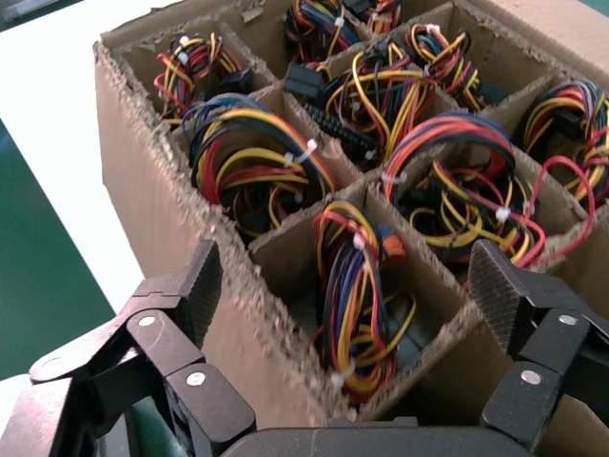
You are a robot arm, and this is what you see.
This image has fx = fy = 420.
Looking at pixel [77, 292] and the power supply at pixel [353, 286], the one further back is pixel [77, 292].
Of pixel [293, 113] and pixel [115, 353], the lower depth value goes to pixel [115, 353].
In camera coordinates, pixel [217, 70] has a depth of 11.5 in.
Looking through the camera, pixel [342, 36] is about 11.7 in away.
